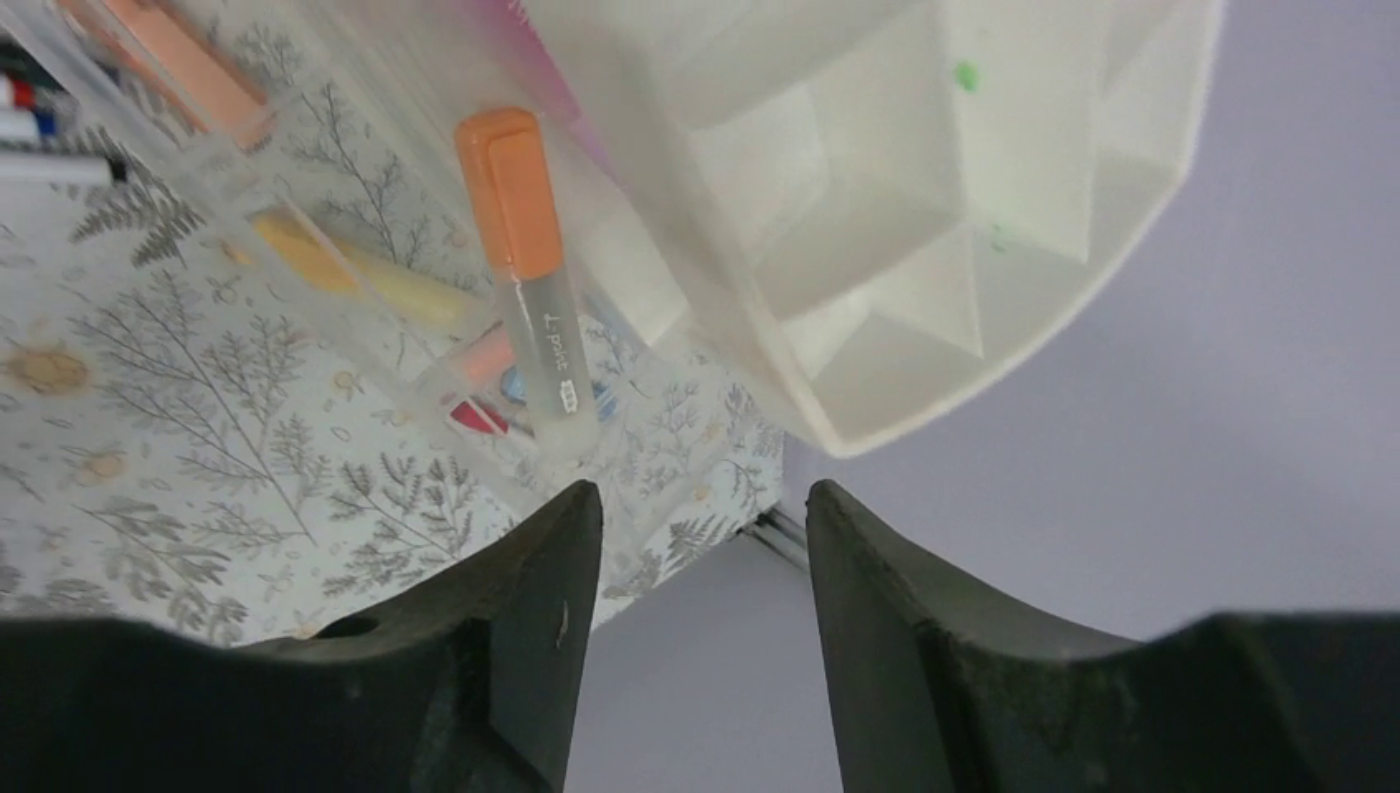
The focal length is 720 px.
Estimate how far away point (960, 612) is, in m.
0.078
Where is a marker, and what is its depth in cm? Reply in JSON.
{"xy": [99, 177], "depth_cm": 24.8}
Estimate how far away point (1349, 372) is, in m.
0.324
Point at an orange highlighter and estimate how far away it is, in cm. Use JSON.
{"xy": [497, 136], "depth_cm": 18.8}
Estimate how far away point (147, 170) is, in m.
0.263
